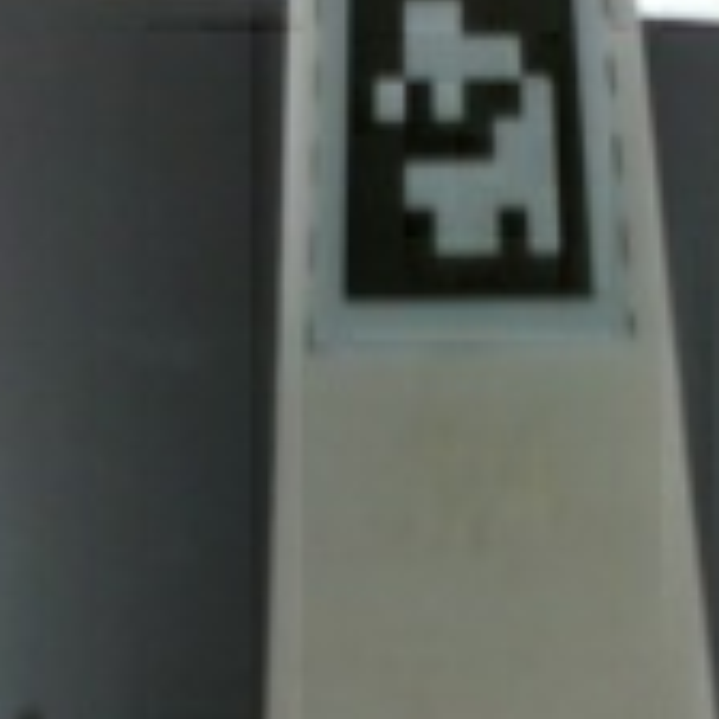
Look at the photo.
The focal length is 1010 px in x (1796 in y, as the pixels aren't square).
The spot at pixel 157,401 is at a depth of 28 cm.
Of the two, the spot at pixel 67,593 and the spot at pixel 234,118, the one nearest the camera is the spot at pixel 234,118.
Along the camera's viewing axis, the spot at pixel 54,343 is 27 cm out.
Of the two, the spot at pixel 138,362 and the spot at pixel 80,613, the one nearest the camera is the spot at pixel 138,362.
Measured from the camera, the spot at pixel 677,150 is 22 cm away.
The distance from the spot at pixel 67,593 to the spot at pixel 54,343 is 7 cm.
